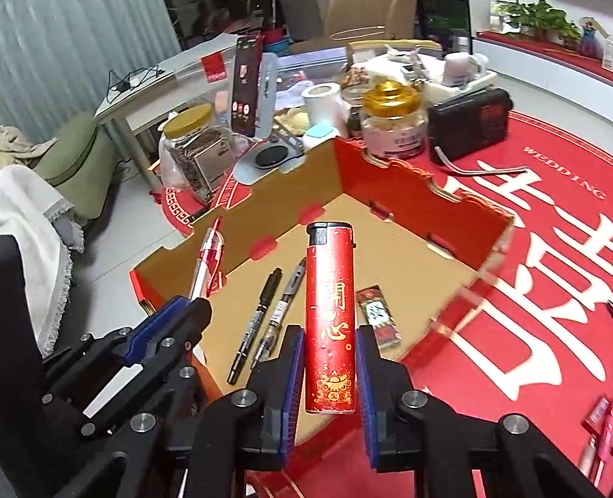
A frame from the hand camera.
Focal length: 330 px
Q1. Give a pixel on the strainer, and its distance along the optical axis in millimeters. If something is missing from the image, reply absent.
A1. absent

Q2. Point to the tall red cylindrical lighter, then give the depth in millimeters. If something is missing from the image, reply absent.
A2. (x=331, y=311), 123 mm

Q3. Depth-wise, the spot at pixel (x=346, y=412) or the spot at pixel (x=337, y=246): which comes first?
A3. the spot at pixel (x=346, y=412)

